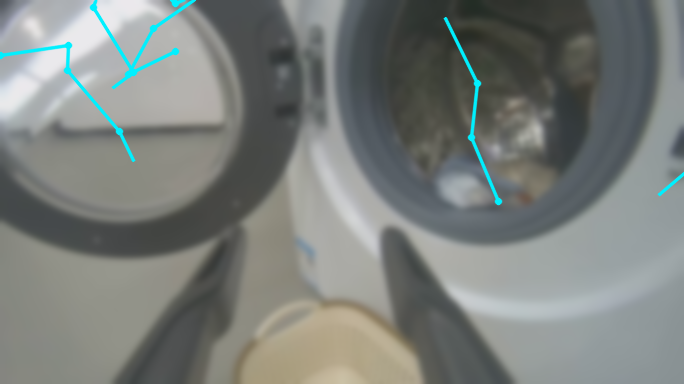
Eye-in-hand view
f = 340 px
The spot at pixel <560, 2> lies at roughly 0.578 m from the camera.
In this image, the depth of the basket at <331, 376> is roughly 0.588 m.
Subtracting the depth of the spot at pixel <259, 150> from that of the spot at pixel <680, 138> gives -0.263 m.
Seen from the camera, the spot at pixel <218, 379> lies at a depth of 0.561 m.
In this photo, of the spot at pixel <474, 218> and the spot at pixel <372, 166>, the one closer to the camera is the spot at pixel <474, 218>.
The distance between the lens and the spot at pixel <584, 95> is 0.606 m.
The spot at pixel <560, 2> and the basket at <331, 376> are 0.719 m apart.
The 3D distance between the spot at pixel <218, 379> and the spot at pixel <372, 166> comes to 0.451 m.
